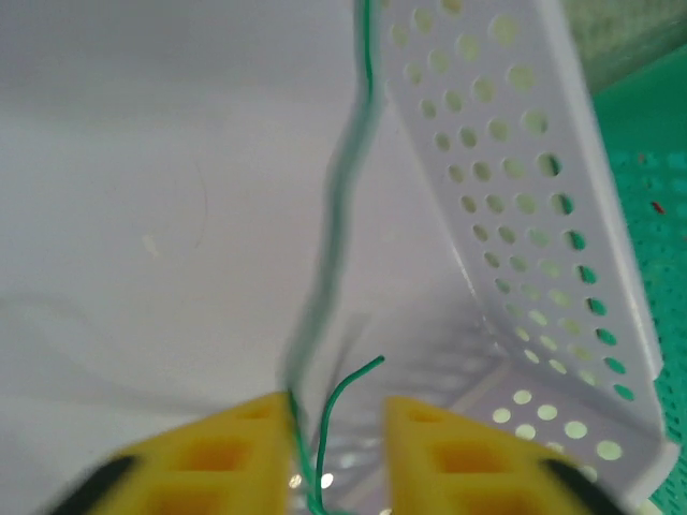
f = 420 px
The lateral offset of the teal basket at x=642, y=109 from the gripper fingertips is 4.8 in right.
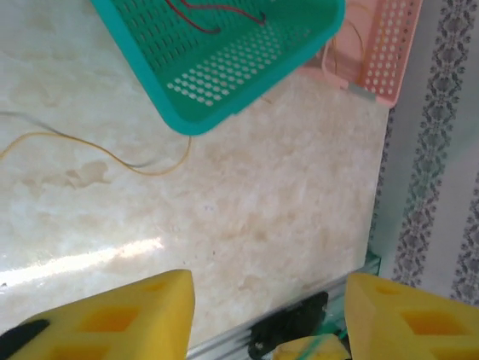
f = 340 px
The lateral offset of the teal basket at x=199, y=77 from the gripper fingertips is 3.0 in left.
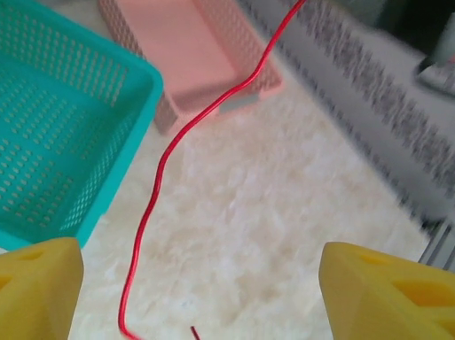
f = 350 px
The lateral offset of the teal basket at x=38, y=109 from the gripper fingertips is 8.7 in left.
